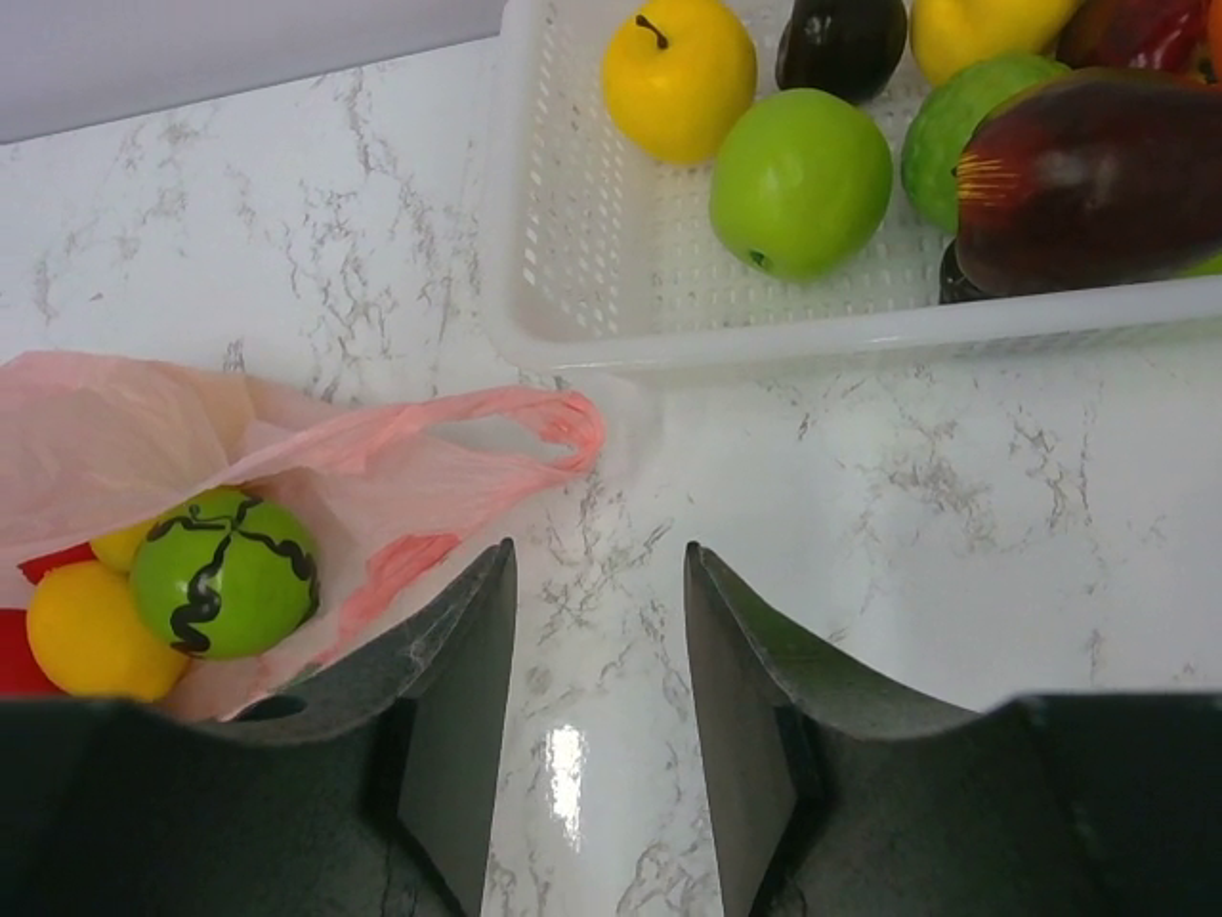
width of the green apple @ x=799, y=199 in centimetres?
7.7 cm.
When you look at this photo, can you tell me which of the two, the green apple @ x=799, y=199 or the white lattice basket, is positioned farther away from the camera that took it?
The white lattice basket.
